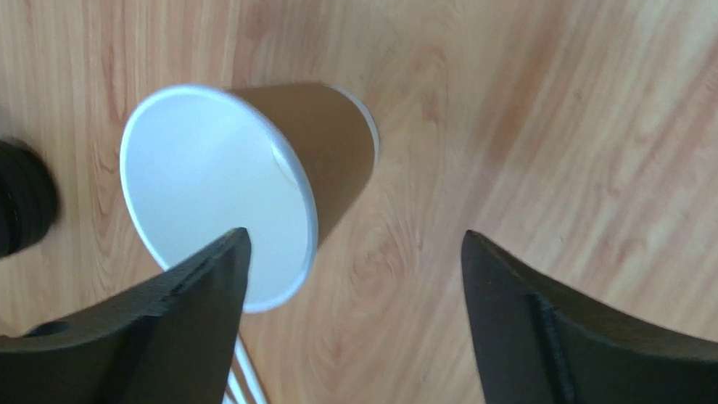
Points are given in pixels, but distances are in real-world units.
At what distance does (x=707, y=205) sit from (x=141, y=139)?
0.223 metres

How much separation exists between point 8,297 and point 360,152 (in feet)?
1.453

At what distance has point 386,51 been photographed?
218mm

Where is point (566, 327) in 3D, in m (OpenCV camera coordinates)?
(0.034, 0.021, 0.078)

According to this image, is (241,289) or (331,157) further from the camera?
(331,157)

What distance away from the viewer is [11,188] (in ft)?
1.088

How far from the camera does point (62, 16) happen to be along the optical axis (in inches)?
11.58

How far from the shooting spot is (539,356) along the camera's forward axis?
3.43 inches

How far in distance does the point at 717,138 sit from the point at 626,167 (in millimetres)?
33

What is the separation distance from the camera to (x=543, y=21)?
187mm

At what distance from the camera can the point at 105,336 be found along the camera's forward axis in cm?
6.8

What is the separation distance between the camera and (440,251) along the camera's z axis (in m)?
0.246

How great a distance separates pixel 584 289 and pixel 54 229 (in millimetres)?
393

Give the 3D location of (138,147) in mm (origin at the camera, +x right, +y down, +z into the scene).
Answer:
(-83, -21, 176)

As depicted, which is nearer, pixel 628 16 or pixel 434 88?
pixel 628 16

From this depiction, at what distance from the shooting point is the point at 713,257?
194mm

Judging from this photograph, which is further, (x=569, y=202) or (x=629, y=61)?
(x=569, y=202)

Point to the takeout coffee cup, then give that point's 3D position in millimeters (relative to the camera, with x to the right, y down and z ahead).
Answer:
[246, 191], at (-39, -4, 163)
